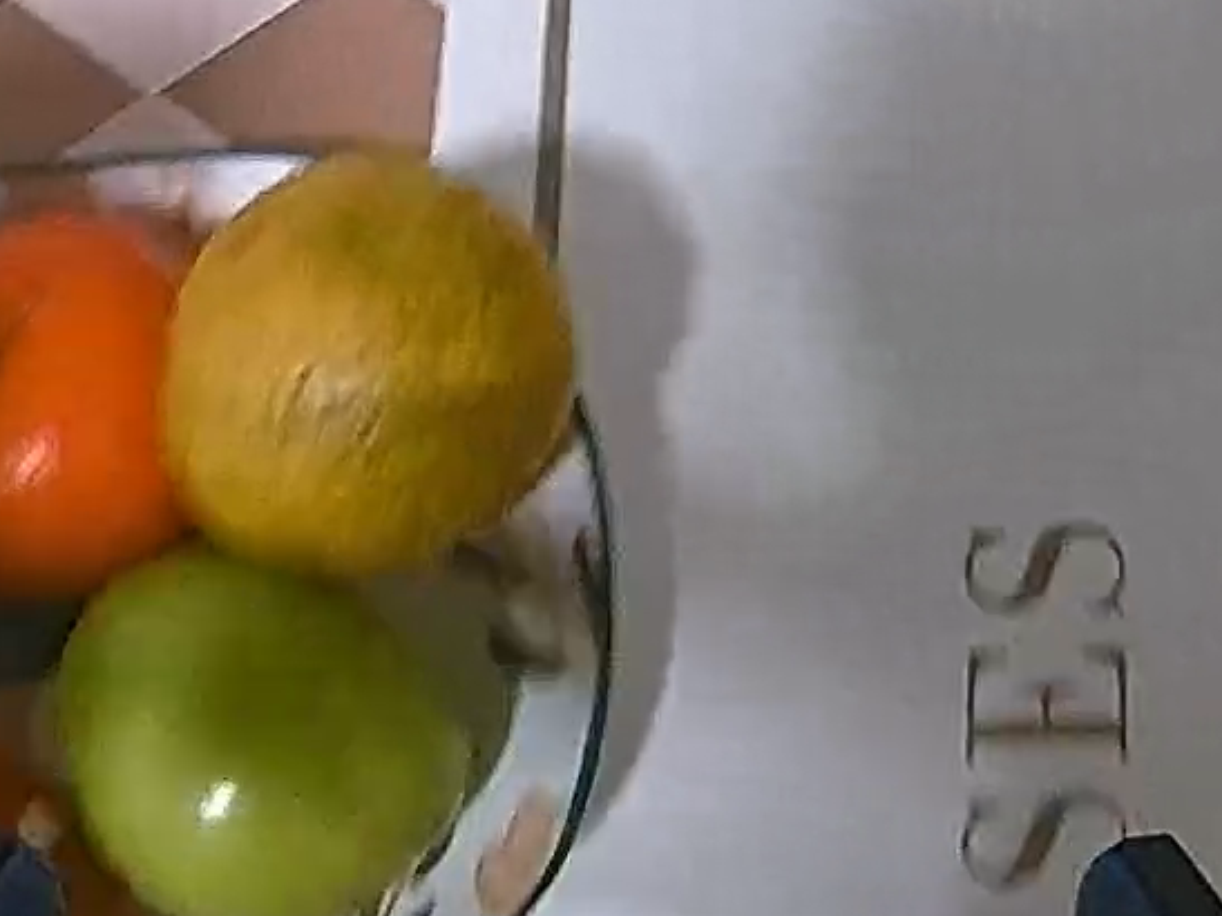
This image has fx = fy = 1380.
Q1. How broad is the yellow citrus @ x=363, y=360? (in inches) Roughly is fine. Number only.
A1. 2

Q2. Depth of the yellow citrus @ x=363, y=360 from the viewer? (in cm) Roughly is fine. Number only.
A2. 17

